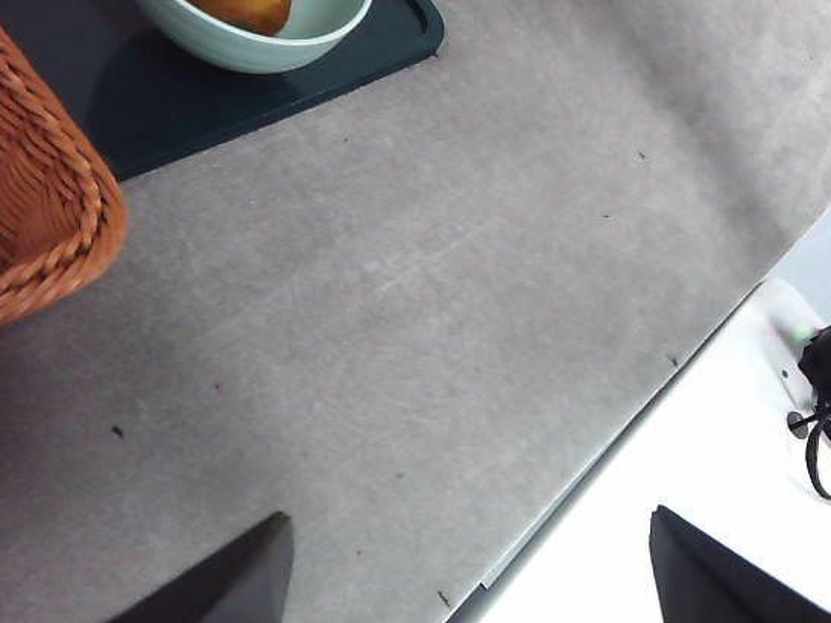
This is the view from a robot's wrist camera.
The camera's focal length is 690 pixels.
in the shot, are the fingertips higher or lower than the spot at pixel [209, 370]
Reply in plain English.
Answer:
In the shot, the fingertips appear lower than the spot at pixel [209, 370].
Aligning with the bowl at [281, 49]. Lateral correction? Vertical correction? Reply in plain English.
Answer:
8.5 centimeters left and 9.3 centimeters up, then it's aligned.
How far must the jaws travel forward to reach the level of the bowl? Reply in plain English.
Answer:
Something like 22.8 centimeters.
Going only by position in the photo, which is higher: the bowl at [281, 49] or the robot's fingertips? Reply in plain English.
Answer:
The bowl at [281, 49] is higher in the photo.
